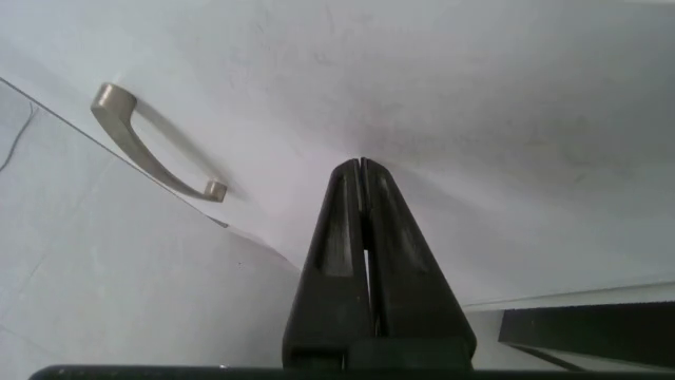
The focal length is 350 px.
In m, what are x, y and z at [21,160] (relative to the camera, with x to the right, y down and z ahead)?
(-0.949, -0.089, 1.039)

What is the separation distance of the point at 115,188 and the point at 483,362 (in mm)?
1070

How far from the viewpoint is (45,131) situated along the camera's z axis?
1.067m

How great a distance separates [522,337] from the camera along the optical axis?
0.712m

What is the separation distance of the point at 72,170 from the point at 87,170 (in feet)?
0.161

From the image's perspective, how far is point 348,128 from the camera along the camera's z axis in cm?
15.8

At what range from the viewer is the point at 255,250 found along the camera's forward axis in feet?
2.865

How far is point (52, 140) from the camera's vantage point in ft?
3.448

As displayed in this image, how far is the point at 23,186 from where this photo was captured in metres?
1.003

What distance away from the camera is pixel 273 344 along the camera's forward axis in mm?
806

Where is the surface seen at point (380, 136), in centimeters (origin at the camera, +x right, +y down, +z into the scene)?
(2.1, -2.4, 15.6)

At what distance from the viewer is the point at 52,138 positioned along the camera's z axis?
1053 millimetres
